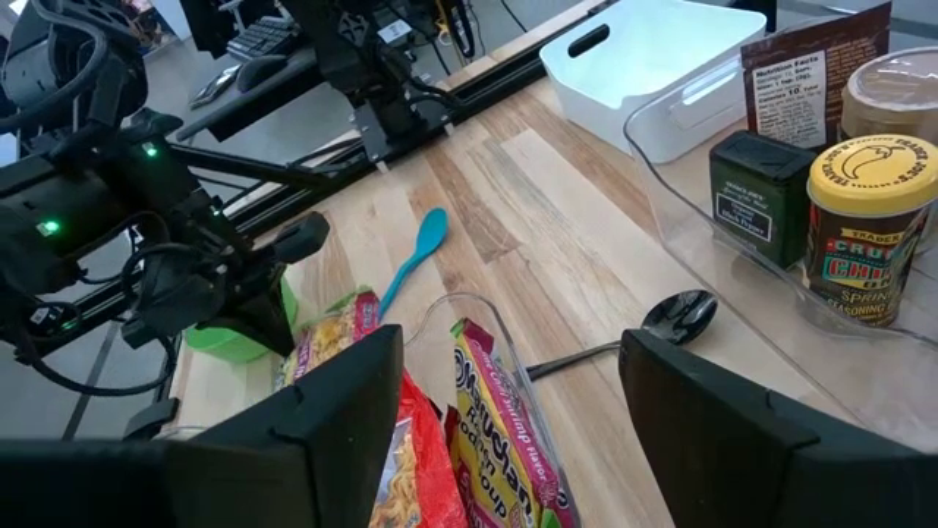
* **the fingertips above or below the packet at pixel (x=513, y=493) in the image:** above
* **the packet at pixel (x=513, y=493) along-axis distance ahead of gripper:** 6.6 cm
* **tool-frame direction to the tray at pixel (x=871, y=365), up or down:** down
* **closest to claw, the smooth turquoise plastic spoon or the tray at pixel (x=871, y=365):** the tray
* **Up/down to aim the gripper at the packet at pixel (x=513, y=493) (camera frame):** down
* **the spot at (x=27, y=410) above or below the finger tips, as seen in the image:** below
